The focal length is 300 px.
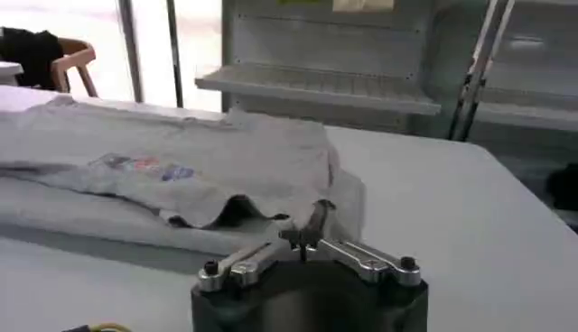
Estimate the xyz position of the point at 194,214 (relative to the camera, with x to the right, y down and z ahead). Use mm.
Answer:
(-90, 39, 274)

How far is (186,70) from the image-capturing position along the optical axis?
172.9cm

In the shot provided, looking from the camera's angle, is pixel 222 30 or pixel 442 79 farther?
pixel 222 30

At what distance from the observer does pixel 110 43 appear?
180.0cm

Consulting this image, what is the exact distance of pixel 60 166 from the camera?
34.7 cm

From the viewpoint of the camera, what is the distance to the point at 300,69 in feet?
4.50

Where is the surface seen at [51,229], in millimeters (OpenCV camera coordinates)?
(-219, 52, 269)

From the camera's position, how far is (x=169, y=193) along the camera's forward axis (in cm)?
29.7

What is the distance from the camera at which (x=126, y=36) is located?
172.0 cm

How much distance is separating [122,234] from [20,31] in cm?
202.6

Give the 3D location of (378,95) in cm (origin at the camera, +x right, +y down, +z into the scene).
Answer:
(31.3, -27.8, 108.4)

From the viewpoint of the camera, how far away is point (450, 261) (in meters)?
0.27

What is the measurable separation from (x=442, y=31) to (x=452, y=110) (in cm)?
38.1

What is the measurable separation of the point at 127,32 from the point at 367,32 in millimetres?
1358

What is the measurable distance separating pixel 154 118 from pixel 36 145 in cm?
17.0

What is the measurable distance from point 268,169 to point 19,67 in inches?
36.87

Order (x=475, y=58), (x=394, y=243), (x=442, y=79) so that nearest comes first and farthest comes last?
1. (x=394, y=243)
2. (x=475, y=58)
3. (x=442, y=79)

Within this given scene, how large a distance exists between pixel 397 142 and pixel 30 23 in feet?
7.92

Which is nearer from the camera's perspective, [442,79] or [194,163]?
[194,163]

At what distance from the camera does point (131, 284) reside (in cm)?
22.5

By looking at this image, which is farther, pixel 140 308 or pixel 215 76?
pixel 215 76

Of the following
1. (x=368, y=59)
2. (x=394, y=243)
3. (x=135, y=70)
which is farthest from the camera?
(x=135, y=70)

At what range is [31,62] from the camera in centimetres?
157.9
